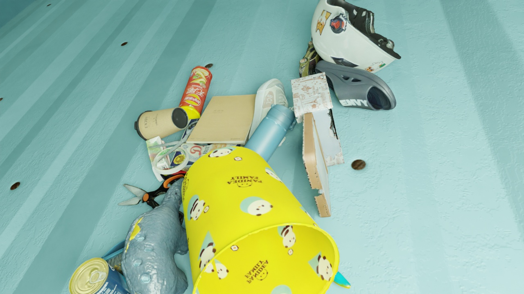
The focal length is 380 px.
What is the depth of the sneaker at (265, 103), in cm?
94.5
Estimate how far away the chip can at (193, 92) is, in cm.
112.9
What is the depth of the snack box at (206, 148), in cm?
95.9
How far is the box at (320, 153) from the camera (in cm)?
76.4
